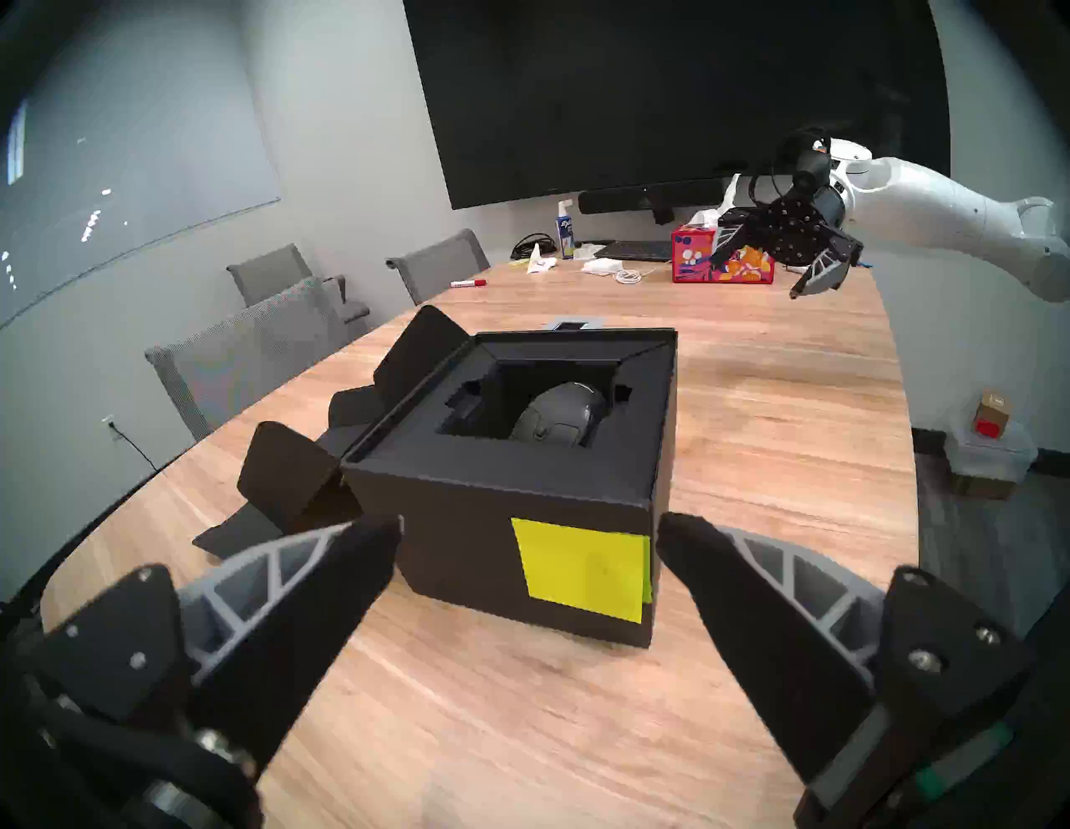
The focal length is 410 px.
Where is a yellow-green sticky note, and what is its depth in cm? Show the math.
Pixel: (582, 569)
Endpoints: (521, 562), (649, 580)
Size in pixels = sqrt((649 - 521)**2 + (580 - 562)**2) = 129 px
True size ~ 7.9 cm
Distance = focal length * true size / size in pixels = 410 * 7.9 / 129 = 25.1 cm
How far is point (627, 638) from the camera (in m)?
0.275
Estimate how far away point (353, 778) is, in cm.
22.7
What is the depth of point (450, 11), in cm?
114.0
